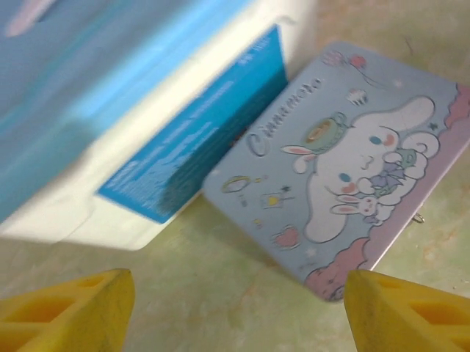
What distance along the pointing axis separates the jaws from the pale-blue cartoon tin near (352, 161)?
Approx. 11.0cm.
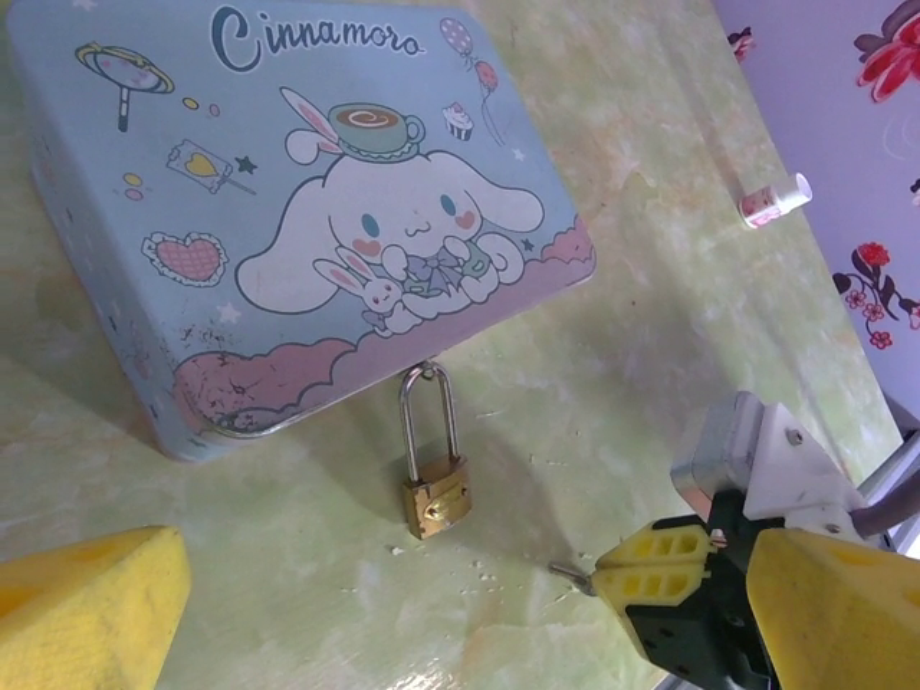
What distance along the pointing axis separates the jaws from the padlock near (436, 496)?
Approx. 10.1cm.
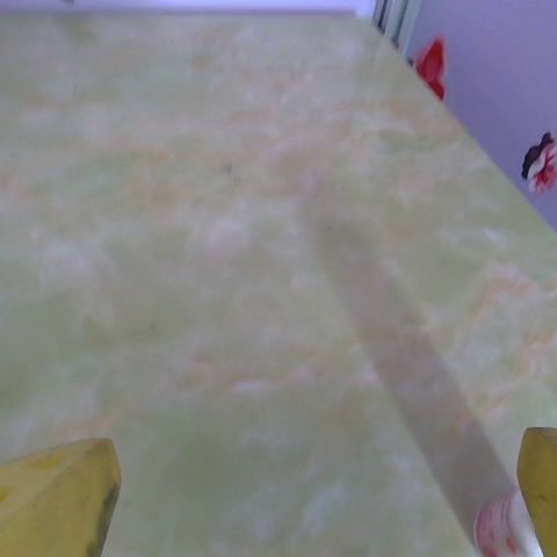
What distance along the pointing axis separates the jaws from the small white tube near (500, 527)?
Approx. 3.5cm.
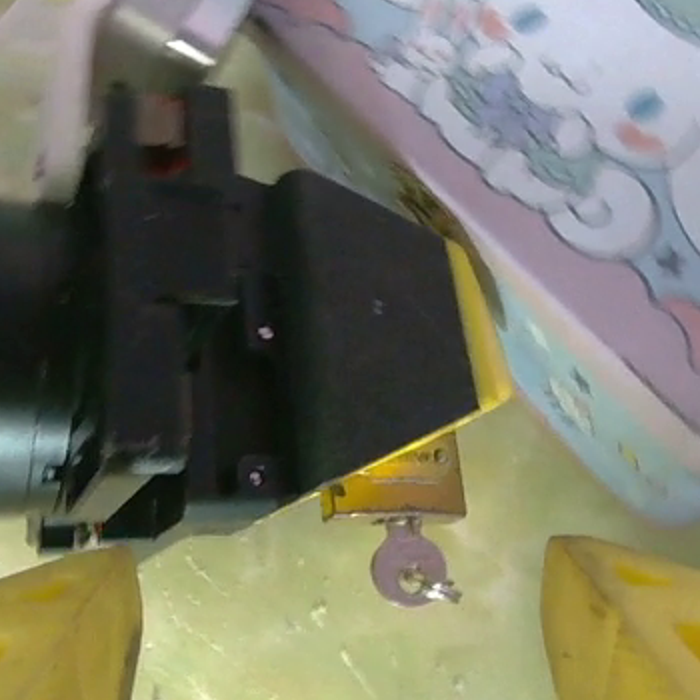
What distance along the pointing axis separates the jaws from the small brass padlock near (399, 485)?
Approx. 5.6cm.
